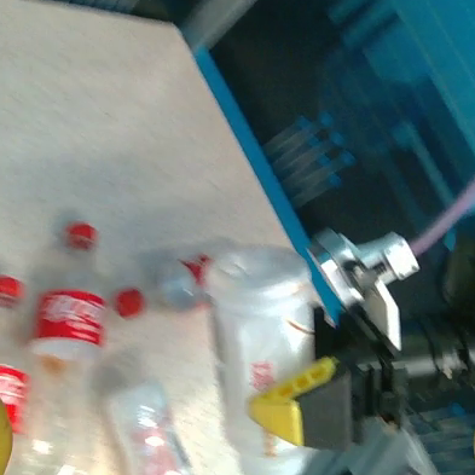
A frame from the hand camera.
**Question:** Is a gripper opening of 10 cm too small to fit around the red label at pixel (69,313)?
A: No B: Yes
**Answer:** A

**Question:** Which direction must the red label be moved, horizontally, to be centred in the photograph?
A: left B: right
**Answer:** B

